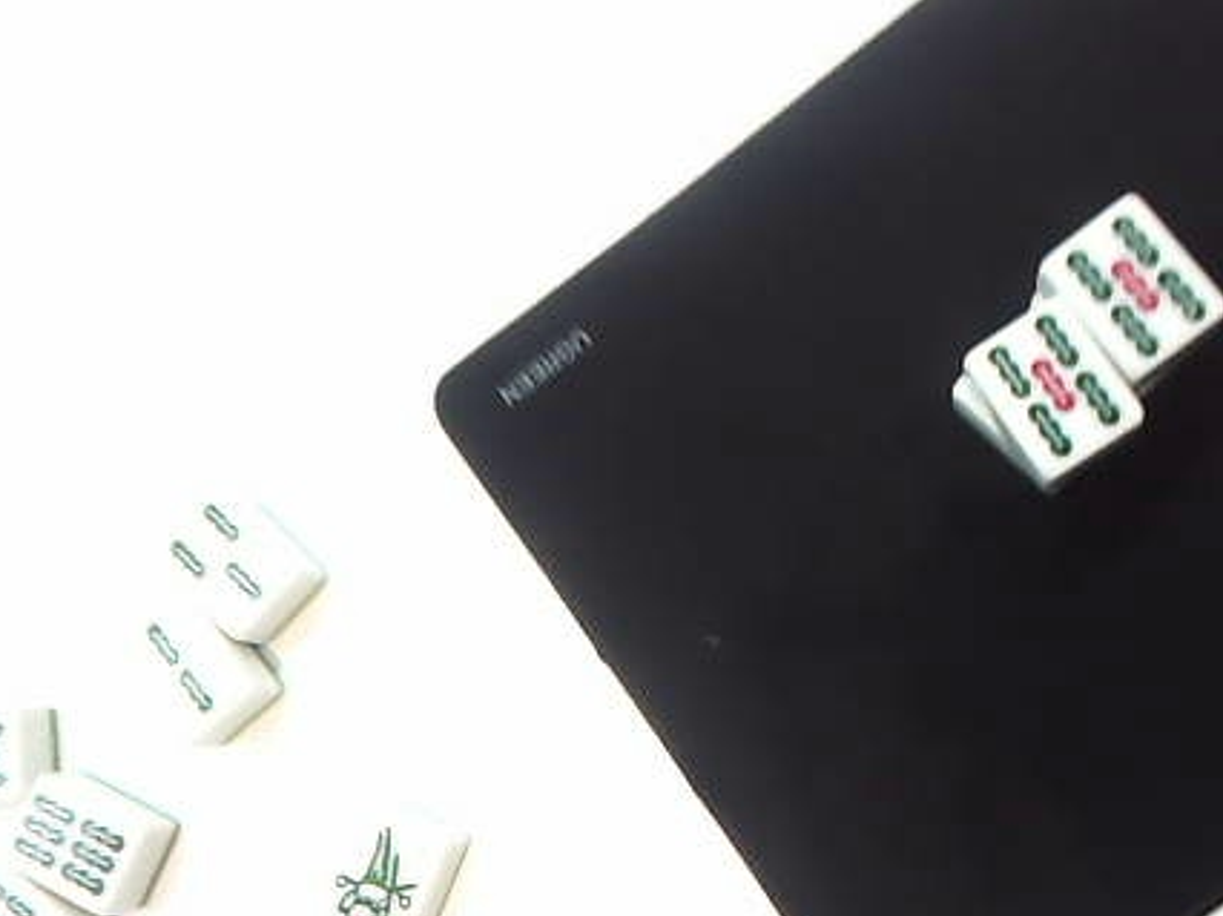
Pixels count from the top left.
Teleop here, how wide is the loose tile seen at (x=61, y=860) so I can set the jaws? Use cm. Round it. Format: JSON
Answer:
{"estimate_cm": 5}
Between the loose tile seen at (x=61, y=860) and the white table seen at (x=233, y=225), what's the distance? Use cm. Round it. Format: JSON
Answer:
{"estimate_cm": 23}
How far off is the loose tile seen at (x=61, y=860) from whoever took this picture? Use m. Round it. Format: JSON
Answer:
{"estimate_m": 0.44}
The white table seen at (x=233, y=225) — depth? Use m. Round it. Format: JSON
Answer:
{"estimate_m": 0.48}
